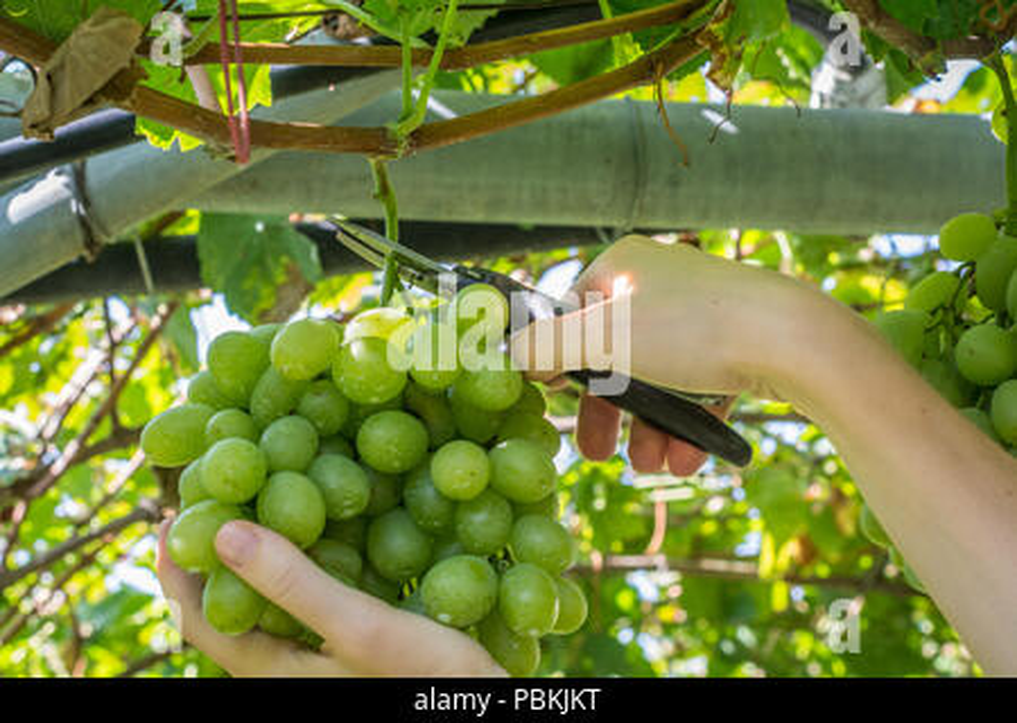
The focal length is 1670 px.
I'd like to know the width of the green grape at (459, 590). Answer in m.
It measures about 0.024 metres.
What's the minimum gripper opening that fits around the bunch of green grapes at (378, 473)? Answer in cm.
Just about 15.2 centimetres.
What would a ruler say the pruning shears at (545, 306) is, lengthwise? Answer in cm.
Approximately 19.8 centimetres.
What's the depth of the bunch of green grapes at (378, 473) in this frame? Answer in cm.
Its depth is about 61.9 centimetres.
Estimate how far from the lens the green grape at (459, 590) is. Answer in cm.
Close to 57.3 centimetres.
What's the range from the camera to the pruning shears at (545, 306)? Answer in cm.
Its depth is about 64.6 centimetres.
